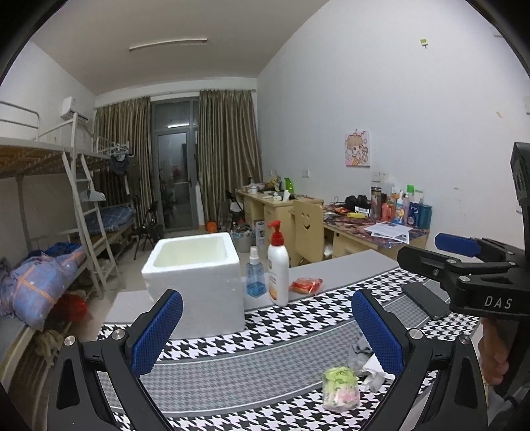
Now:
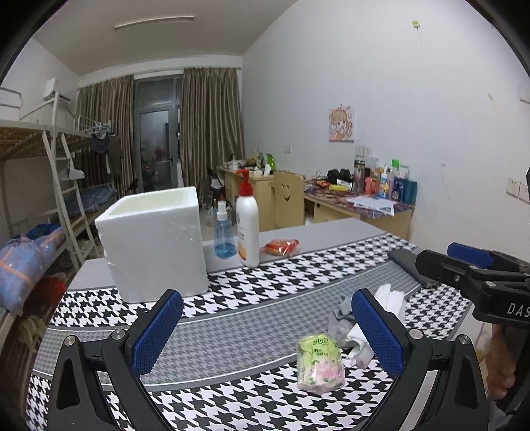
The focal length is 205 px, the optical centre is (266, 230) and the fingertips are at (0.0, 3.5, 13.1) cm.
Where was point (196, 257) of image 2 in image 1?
[237, 303]
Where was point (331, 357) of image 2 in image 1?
[349, 384]
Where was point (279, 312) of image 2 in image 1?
[307, 347]
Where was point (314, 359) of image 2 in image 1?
[336, 386]
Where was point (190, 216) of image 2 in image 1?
[233, 271]
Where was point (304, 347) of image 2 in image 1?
[329, 377]
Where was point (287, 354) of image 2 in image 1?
[315, 382]
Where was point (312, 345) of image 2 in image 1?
[335, 375]
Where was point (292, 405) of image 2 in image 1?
[318, 421]
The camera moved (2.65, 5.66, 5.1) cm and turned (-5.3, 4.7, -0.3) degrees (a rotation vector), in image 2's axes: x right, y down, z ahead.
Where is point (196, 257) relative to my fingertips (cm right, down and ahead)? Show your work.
In image 1: (237, 303)
Lens distortion: too large to triangulate
Estimated depth: about 30.8 cm
Right of the camera: about -11.0 cm
Down from the camera: about 4.2 cm
From the fingertips = (right, down, depth) - fingertips = (-11.0, 4.2, 30.8) - (0.0, 3.5, 13.1) = (-11.0, 0.7, 17.7) cm
Between the fingers? no
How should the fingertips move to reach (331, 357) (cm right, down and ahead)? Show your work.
In image 1: (349, 384)
Lens distortion: too large to triangulate
Estimated depth: about 19.7 cm
Right of the camera: about 7.5 cm
Down from the camera: about 14.8 cm
From the fingertips = (right, down, depth) - fingertips = (7.5, 14.8, 19.7) - (0.0, 3.5, 13.1) = (7.5, 11.3, 6.6) cm
Between the fingers? no
